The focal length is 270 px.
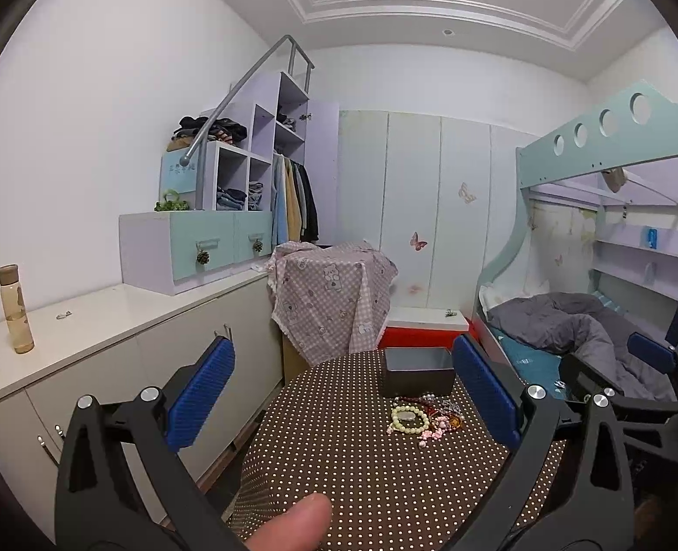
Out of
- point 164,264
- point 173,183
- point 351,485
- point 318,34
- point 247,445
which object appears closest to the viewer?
point 351,485

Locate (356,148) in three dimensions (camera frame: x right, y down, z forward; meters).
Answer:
(0.125, -0.909, 1.780)

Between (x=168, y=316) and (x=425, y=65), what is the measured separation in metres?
2.26

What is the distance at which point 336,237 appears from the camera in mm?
1943

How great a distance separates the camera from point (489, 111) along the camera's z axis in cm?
149.9

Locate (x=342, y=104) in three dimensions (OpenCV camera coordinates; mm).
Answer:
(24, -1287, 1728)

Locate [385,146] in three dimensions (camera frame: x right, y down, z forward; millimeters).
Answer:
(329, -918, 1738)

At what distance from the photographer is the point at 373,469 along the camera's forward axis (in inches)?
11.94

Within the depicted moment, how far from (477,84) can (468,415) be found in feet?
7.16

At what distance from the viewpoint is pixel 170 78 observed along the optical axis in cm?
84.9

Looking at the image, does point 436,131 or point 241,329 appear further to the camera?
point 436,131

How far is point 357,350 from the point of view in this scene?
3.942 feet

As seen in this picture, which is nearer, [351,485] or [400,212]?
[351,485]

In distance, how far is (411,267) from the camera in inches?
73.98

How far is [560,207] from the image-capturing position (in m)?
1.49

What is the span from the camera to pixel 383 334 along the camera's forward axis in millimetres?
1657

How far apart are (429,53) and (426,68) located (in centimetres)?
16.9

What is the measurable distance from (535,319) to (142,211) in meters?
2.11

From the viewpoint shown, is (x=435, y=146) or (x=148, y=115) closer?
(x=148, y=115)

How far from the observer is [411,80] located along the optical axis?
1578 millimetres

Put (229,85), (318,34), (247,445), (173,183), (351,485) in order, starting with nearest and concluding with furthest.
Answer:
(351,485) → (173,183) → (247,445) → (229,85) → (318,34)

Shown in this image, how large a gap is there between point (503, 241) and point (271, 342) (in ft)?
5.52

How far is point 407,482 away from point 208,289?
2.898ft
